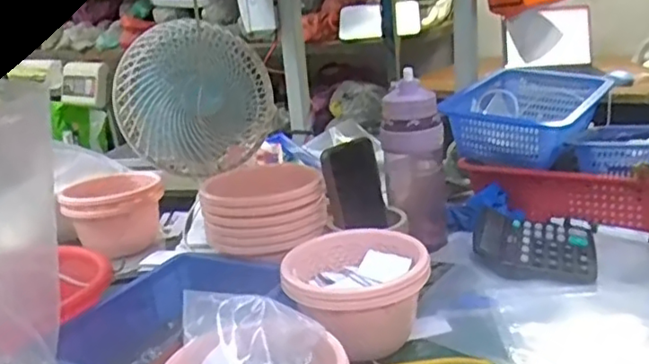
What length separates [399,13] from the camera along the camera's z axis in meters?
2.285

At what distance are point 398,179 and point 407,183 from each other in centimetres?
1.4

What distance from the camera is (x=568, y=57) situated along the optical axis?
105.08 inches

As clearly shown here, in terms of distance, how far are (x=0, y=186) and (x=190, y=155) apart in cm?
42.7

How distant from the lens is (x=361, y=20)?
232.2 cm

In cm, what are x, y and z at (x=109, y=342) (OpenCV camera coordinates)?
(-22.6, 16.9, 66.7)

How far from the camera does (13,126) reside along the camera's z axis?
1.516ft

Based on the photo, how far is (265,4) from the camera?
1.147 meters

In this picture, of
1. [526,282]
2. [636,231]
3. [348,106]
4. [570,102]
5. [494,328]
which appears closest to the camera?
[494,328]

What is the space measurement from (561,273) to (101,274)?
53.7 centimetres

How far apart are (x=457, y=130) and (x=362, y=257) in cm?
30.6

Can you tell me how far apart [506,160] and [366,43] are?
1.562m

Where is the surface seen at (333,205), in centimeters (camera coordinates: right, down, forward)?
(1.1, 2.9, 77.9)

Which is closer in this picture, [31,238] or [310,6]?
[31,238]

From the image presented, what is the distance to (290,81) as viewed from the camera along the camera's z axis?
1197 mm

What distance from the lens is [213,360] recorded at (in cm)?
52.3

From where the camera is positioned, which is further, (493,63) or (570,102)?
(493,63)

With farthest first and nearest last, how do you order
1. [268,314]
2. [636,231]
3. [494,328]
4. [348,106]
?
1. [348,106]
2. [636,231]
3. [494,328]
4. [268,314]

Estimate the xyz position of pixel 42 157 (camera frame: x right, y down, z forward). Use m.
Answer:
(-0.213, -0.019, 0.482)

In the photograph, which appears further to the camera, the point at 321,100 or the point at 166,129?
the point at 321,100

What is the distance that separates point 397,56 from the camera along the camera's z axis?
7.599ft

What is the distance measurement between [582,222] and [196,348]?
592 millimetres

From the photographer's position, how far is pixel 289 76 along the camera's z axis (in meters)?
1.195
